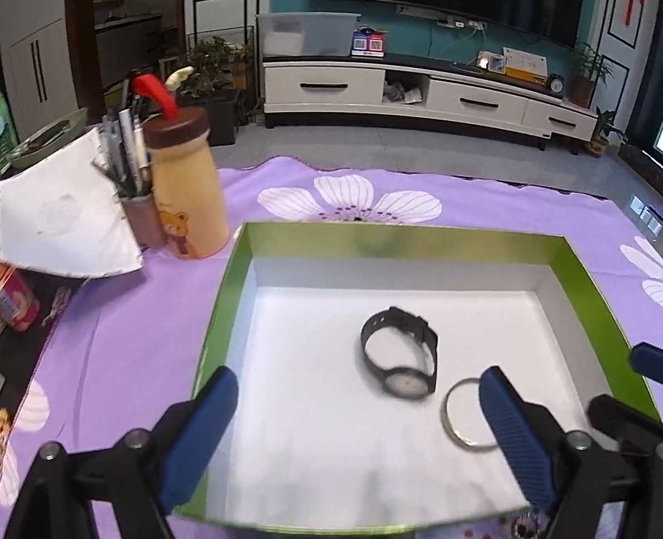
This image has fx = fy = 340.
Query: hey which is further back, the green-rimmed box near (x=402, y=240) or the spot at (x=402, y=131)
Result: the spot at (x=402, y=131)
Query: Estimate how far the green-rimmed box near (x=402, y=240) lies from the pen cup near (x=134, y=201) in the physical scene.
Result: 25.9 cm
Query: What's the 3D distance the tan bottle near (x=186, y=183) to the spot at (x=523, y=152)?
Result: 200.7 cm
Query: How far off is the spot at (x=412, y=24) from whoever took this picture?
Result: 155.4 cm
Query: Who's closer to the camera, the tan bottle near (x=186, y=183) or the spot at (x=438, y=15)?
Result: the tan bottle near (x=186, y=183)
